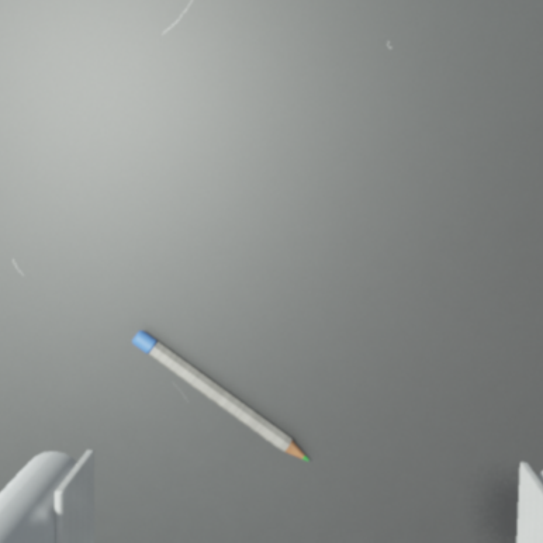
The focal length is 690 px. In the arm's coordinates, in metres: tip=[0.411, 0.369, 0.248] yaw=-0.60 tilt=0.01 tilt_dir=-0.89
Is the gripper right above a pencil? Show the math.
Pencil: pixel (217, 394)
Spot straight below the gripper: (304, 282)
Gap right in the image: about -0.041 m
Gap up in the image: about -0.053 m
Image right, in the arm's axes = (cos(yaw), sin(yaw)) = (cos(-0.60), sin(-0.60)) = (0.825, -0.565)
Image up, in the arm's axes = (-sin(yaw), cos(yaw)) = (0.565, 0.825)
Move = gap right * image right + gap up * image up = -0.041 * (0.825, -0.565) + (-0.053) * (0.565, 0.825) = (-0.064, -0.021) m
New position = tip + move = (0.411, 0.369) + (-0.064, -0.021) = (0.347, 0.348) m
Distance to move = sqrt((-0.064)^2 + (-0.021)^2) = 0.067 m
Lined up (within 0.02 m)? 0.067 >= 0.02, so no
